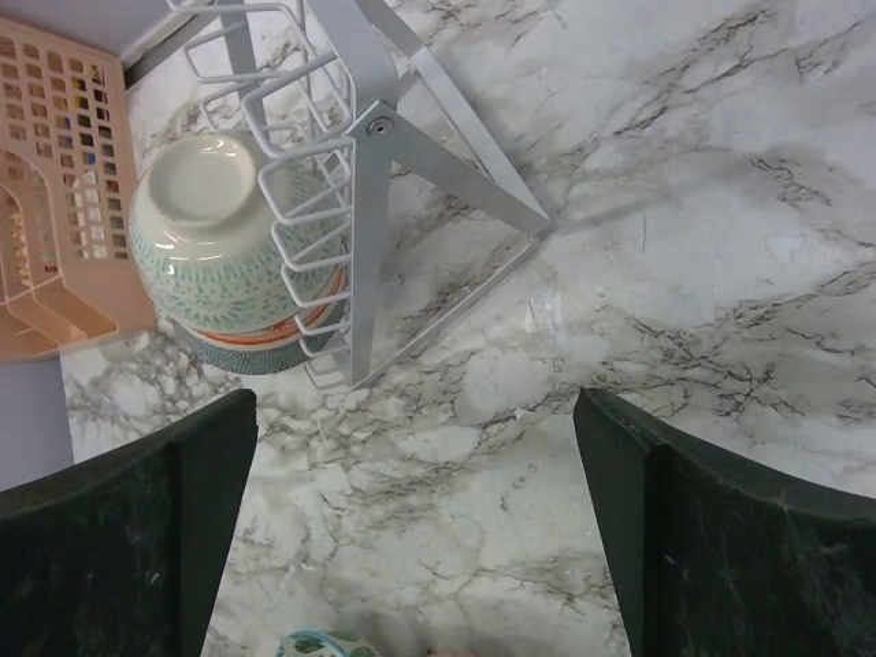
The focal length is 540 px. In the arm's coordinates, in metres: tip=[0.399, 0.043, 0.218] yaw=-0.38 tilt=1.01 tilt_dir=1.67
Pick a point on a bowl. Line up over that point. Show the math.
Bowl: at (208, 259)
Going straight down, the gripper lands at: (627, 352)
Gap right in the picture ~ -0.146 m
Gap up in the picture ~ 0.049 m
Picture right, in the arm's axes = (cos(yaw), sin(yaw)) = (cos(-0.38), sin(-0.38)) = (0.929, -0.371)
Picture up, in the arm's axes = (-sin(yaw), cos(yaw)) = (0.371, 0.929)
Move = gap right * picture right + gap up * picture up = -0.146 * (0.929, -0.371) + 0.049 * (0.371, 0.929) = (-0.117, 0.100) m
Goal = tip + move = (0.399, 0.043) + (-0.117, 0.100) = (0.282, 0.143) m
Distance to move = sqrt((-0.117)**2 + 0.100**2) = 0.154 m
Already lined up (within 0.02 m)? 0.154 >= 0.02, so no
